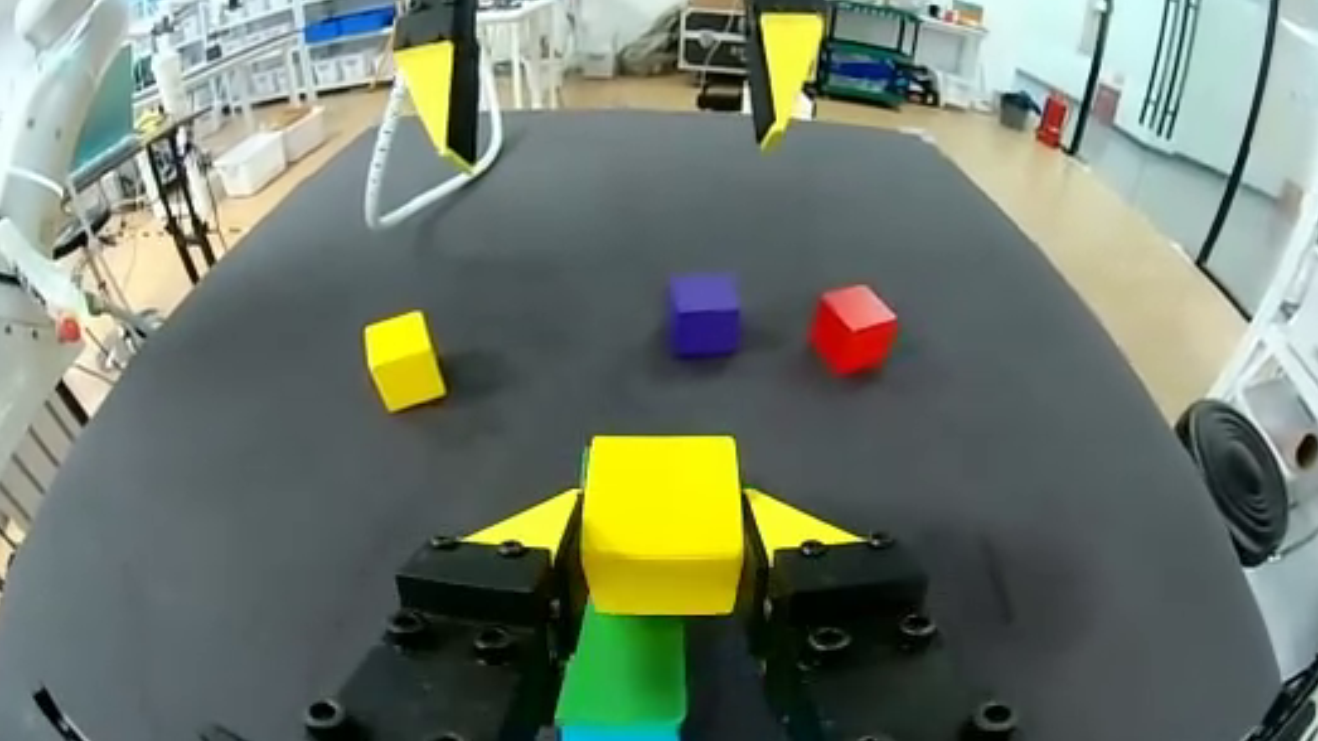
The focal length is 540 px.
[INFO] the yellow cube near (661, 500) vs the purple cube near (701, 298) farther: the purple cube
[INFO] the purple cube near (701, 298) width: 3 cm
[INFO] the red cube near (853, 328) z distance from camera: 24 cm
